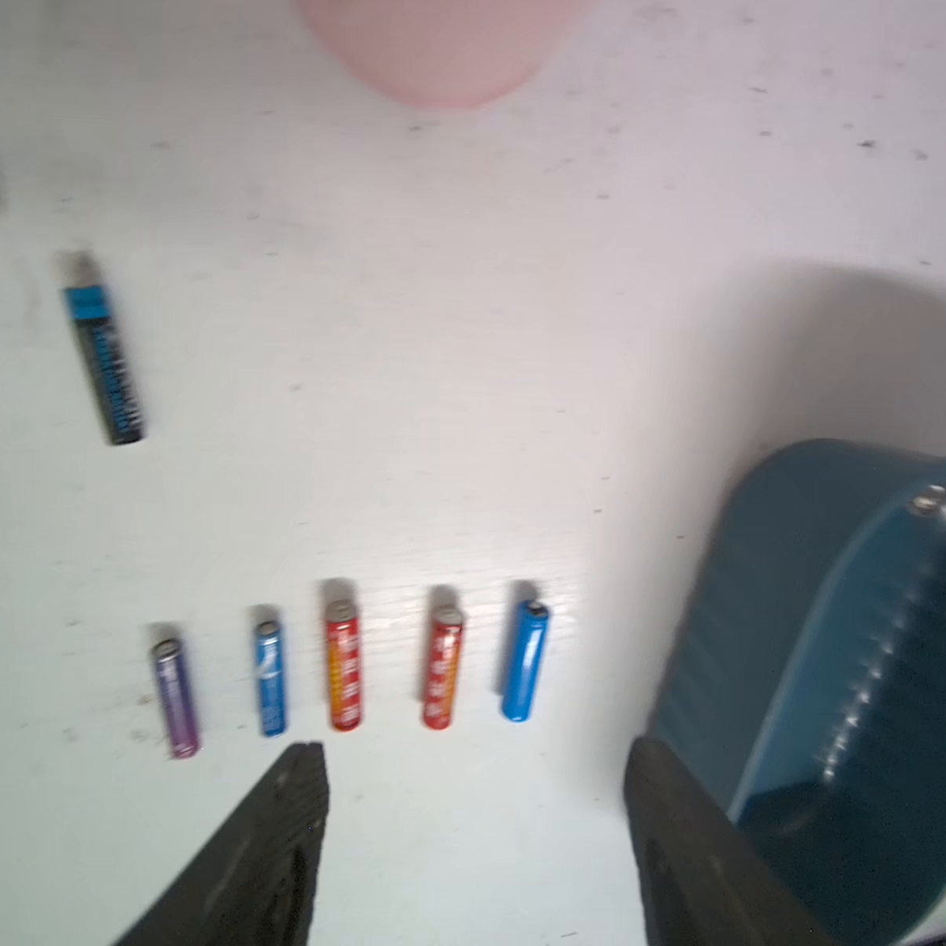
Relative to the jaws, the side-to-side position of the purple battery at (172, 678) is 10.8 centimetres to the left.
Looking through the camera, the purple battery at (172, 678) is about 18.3 centimetres away.
In the gripper's forward direction, the gap from the tips to the blue-capped battery at (524, 661) measures 9.7 centimetres.
